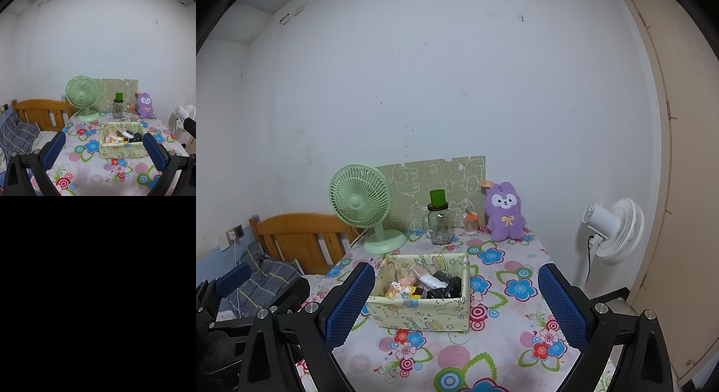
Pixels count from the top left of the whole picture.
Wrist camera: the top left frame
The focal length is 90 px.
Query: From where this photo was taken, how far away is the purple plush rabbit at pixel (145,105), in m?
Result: About 0.659 m
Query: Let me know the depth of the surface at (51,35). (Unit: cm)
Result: About 67.4 cm
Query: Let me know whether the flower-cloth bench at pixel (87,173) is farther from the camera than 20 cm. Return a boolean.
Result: True
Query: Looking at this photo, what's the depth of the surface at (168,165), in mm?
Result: About 41 mm
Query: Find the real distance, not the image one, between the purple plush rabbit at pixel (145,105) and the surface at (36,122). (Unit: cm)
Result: About 116.0 cm
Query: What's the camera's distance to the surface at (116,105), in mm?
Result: About 665 mm
